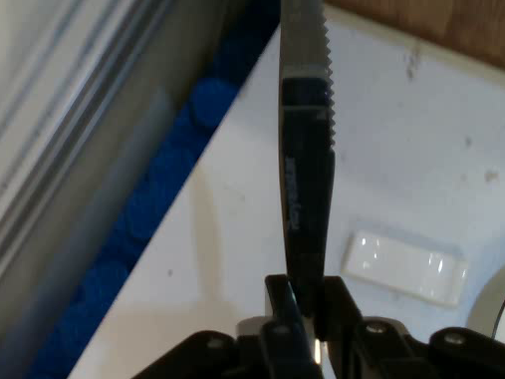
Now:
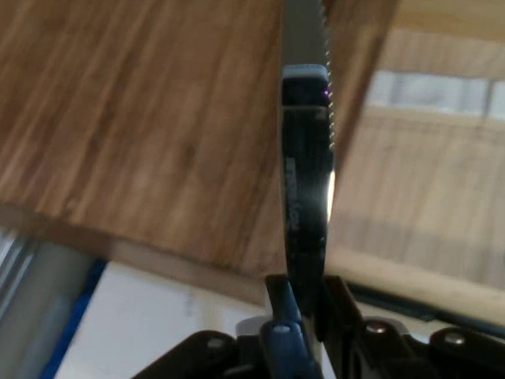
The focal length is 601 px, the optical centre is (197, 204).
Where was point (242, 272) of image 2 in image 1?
out of view
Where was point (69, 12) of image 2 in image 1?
out of view
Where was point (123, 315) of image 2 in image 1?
hidden
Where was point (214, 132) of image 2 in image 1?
out of view
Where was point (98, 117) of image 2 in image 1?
out of view
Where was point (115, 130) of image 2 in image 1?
out of view
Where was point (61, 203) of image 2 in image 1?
out of view
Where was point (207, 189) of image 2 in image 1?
out of view
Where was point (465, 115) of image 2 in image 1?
out of view
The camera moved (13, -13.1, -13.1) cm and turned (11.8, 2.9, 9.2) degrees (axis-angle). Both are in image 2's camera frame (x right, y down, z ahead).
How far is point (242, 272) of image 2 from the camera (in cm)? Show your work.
Match in image 1: out of view, so can't triangulate
Depth ~ 46.1 cm
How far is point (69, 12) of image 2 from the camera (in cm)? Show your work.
Match in image 1: out of view, so can't triangulate
Depth ~ 58.8 cm
